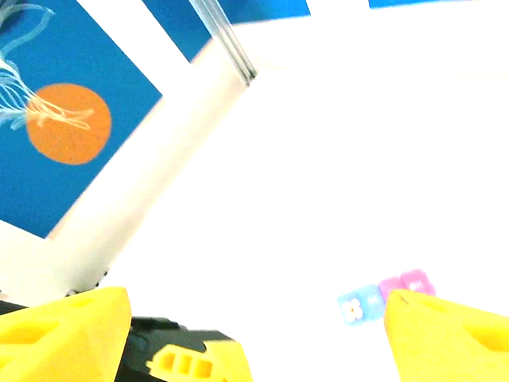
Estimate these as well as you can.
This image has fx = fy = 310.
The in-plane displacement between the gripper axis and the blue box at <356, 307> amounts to 132 mm to the right and 248 mm down.
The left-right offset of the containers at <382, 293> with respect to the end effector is 158 mm to the right.
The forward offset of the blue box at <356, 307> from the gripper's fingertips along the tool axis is 228 mm.
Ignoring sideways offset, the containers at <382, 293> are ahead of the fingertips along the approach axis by 223 mm.
